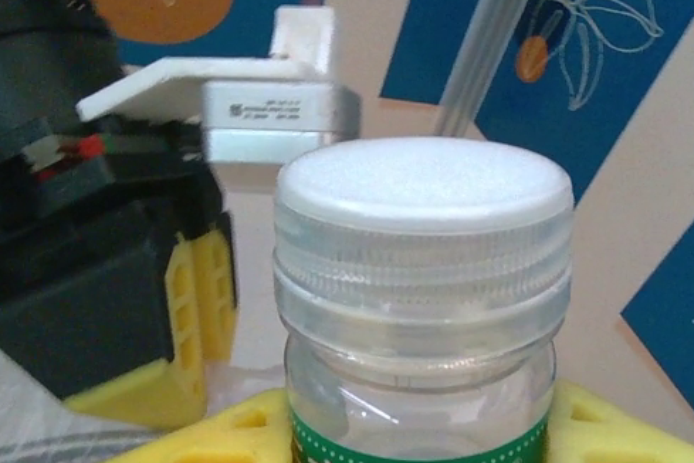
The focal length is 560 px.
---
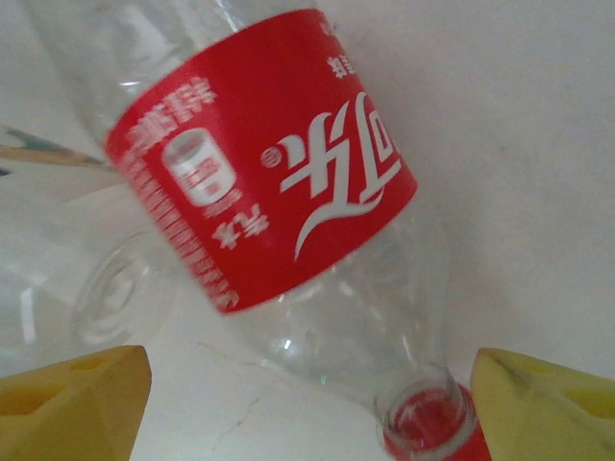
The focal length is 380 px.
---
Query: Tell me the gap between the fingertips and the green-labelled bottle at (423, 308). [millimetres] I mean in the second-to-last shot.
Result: 41 mm
